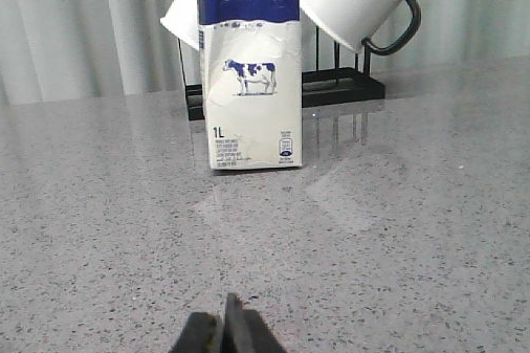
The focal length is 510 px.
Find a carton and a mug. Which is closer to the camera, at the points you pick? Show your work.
Carton: at (248, 37), depth ≈ 37.2 cm
Mug: at (349, 21), depth ≈ 53.3 cm
Compare the depths: 37.2 < 53.3
Closer: carton
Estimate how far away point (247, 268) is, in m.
0.287
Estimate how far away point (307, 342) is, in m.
0.227
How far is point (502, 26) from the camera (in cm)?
76.5
